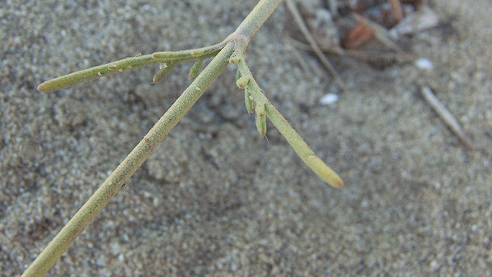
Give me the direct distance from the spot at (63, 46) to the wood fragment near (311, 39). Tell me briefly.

~1.9 inches

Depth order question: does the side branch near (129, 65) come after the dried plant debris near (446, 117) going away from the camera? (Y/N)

N

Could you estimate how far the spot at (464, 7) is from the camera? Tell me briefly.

Close to 4.9 inches.

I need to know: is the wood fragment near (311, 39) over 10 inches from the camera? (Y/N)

N

